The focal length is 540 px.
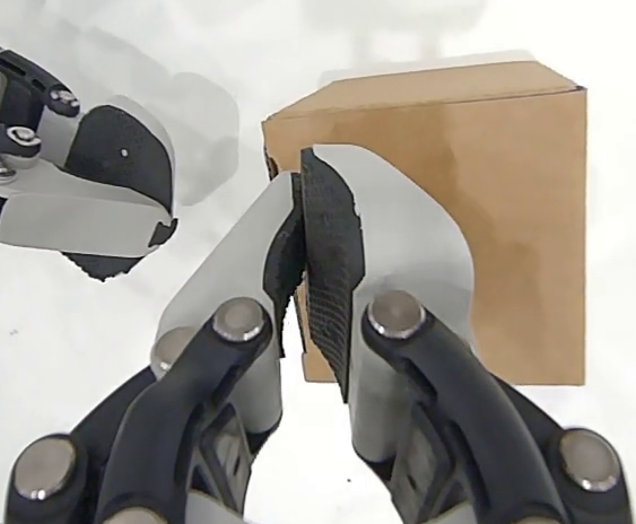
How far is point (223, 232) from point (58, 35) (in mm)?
113

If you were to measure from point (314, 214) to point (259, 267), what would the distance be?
0.018 m

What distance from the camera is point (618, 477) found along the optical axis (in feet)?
0.233

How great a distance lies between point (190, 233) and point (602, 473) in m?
0.215

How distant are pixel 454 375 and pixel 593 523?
24 mm

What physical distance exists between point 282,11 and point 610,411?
0.734 feet

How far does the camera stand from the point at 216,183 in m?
0.244

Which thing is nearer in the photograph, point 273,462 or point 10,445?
point 273,462

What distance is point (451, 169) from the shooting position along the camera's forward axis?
0.128m

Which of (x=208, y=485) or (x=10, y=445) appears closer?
(x=208, y=485)

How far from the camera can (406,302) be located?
0.276 feet

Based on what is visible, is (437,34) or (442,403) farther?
(437,34)

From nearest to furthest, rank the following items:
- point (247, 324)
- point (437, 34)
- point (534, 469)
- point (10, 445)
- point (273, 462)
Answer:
point (534, 469), point (247, 324), point (437, 34), point (273, 462), point (10, 445)

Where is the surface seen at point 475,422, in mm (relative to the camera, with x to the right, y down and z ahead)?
(20, 21, 72)

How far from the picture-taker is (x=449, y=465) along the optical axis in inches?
2.92

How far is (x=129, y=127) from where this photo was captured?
16.8cm

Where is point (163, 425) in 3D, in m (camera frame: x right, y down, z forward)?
(-0.020, 0.020, 0.073)

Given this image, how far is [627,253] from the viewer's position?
0.695 ft

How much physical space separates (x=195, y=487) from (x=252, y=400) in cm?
1.6

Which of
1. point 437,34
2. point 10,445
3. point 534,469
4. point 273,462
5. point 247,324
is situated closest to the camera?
point 534,469

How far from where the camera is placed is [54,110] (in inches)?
6.65

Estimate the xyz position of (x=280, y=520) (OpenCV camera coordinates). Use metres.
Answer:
(-0.022, 0.141, 0.321)

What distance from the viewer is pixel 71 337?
0.303 meters
